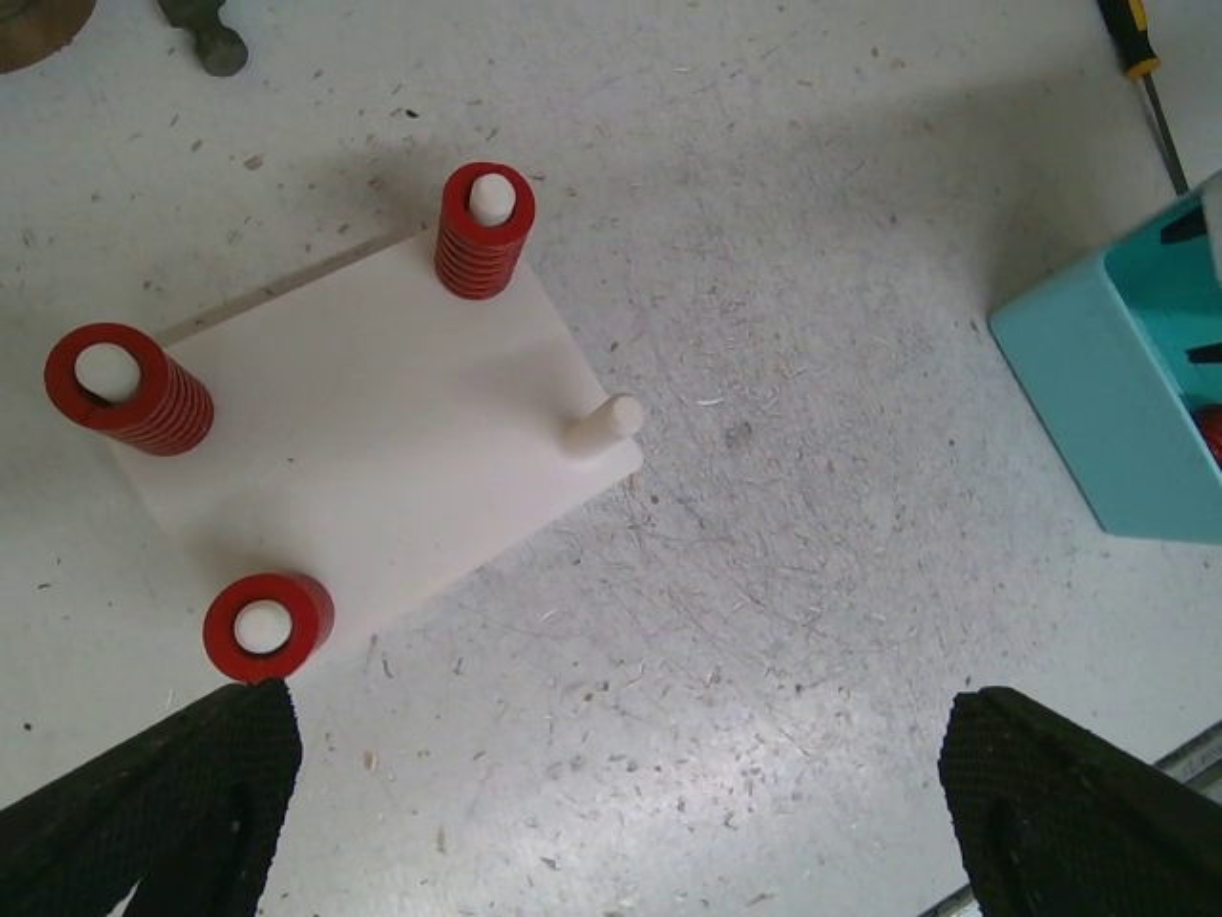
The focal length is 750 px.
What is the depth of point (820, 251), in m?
0.349
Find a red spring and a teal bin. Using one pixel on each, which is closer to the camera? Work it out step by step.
Red spring: at (478, 256), depth ≈ 24.5 cm
Teal bin: at (1096, 339), depth ≈ 31.8 cm
Depths: 24.5 < 31.8
Closer: red spring
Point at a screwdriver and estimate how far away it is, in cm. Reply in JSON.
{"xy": [1131, 46], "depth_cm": 41.9}
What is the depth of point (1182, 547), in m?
0.391
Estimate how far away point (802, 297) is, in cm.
34.3
